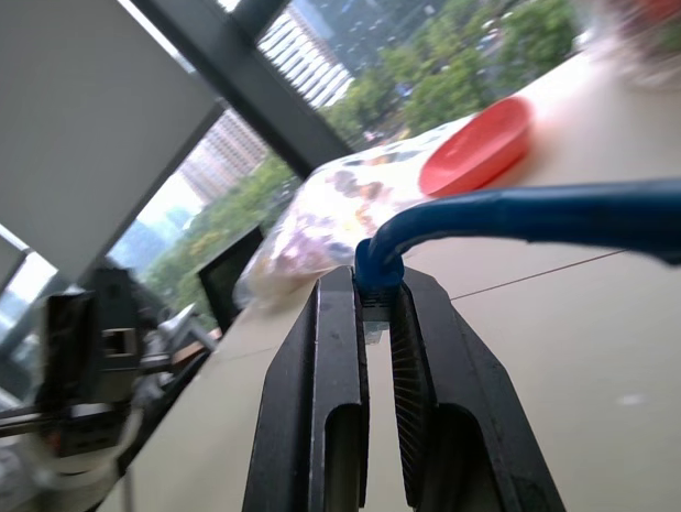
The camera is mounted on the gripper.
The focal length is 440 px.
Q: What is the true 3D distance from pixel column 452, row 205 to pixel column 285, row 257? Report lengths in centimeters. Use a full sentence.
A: In the real scene, pixel column 452, row 205 and pixel column 285, row 257 are separated by 61.3 cm, point to point.
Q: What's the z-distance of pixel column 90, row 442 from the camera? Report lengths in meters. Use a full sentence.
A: From the lens, pixel column 90, row 442 is about 0.233 m away.
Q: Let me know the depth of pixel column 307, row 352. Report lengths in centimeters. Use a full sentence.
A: In camera coordinates, pixel column 307, row 352 has a depth of 6.8 cm.
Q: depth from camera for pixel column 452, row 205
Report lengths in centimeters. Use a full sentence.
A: The camera sees pixel column 452, row 205 at a depth of 6.3 cm.
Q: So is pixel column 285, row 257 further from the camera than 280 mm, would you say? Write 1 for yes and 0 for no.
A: 1
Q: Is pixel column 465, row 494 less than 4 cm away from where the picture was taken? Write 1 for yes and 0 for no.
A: 0
